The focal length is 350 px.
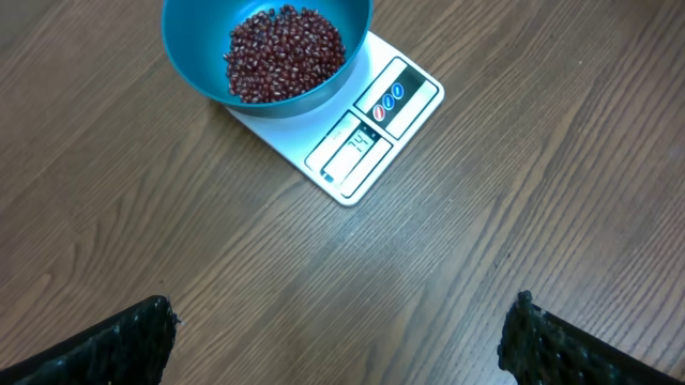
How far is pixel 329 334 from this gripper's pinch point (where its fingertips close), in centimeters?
23.8

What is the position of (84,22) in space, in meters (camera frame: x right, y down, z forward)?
(-0.306, -0.201, 0.404)

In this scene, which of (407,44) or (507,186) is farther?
(407,44)

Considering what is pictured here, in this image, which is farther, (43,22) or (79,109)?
(43,22)

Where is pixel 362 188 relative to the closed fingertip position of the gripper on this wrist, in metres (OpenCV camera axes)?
(0.018, -0.038, 0.228)

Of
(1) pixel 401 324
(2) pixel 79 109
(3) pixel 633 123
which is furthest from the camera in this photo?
(2) pixel 79 109

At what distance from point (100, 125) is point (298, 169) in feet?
0.745

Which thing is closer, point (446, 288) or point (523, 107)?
point (446, 288)

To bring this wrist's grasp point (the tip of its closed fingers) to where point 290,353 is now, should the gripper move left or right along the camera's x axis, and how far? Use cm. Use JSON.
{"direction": "left", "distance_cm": 4.7}

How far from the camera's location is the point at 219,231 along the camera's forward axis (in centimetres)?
34.0

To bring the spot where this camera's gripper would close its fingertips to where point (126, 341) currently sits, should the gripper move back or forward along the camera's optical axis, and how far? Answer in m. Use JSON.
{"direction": "back", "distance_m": 0.020}

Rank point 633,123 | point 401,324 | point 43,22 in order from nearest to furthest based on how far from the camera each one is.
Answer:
point 401,324, point 633,123, point 43,22

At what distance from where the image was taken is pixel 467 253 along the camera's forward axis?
0.319 m

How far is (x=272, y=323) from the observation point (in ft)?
1.046

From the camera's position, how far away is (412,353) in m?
0.305

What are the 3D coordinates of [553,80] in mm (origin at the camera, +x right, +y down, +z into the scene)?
(211, -113, 346)

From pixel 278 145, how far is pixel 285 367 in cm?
20.2

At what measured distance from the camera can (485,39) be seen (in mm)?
360

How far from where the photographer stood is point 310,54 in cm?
31.3

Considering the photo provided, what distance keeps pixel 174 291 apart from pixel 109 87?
240mm

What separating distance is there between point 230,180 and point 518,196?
0.280m

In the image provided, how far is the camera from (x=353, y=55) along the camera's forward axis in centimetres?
25.6

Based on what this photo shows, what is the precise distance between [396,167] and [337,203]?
6.7cm

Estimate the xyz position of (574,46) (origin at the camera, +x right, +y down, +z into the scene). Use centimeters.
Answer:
(23.5, -15.1, 35.2)

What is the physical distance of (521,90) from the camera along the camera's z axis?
0.346m

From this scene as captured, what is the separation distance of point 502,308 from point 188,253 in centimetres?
29.7

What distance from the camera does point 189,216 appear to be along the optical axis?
345mm
